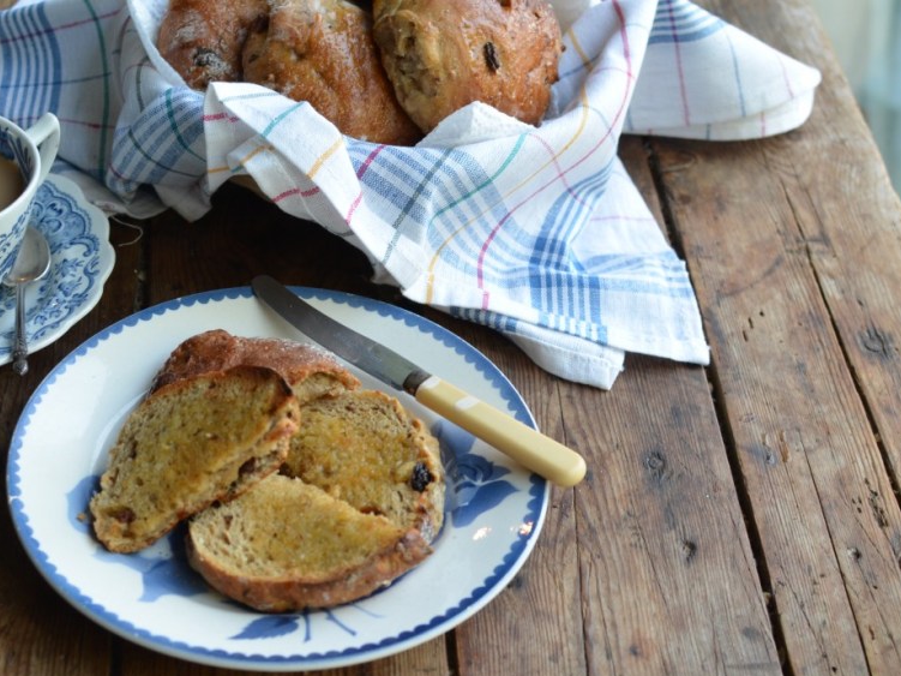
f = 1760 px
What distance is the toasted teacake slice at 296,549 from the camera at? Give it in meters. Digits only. 0.669
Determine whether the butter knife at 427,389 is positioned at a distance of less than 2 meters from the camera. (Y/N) Y
